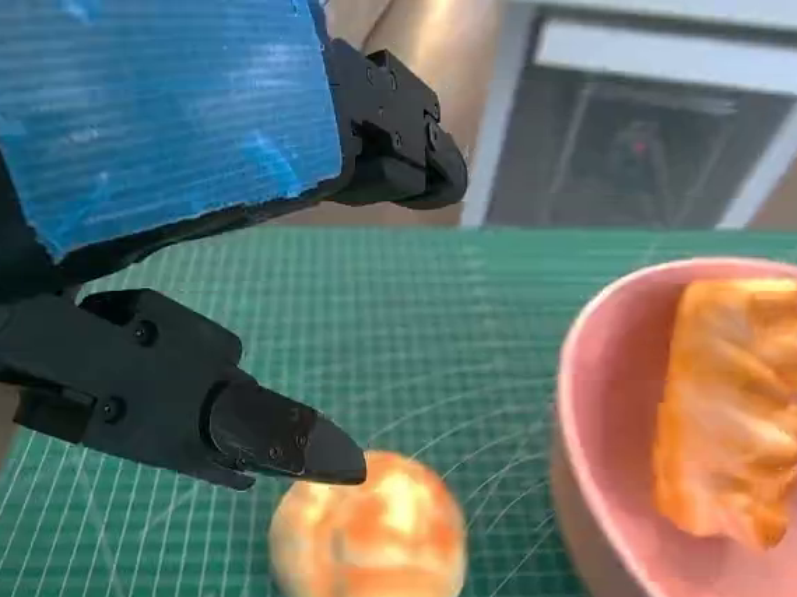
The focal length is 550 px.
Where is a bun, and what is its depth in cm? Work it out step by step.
Location: (369, 550)
Endpoints: (281, 592), (461, 517)
Size in the image = √((461 - 281)² + (592 - 517)²) = 195 px
Actual size ≈ 7.8 cm
Depth = focal length × actual size / size in the image = 550 × 7.8 / 195 = 22.0 cm
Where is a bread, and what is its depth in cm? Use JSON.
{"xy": [734, 406], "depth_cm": 21.6}
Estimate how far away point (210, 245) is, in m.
0.390
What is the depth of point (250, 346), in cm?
32.8
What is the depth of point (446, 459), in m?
0.282
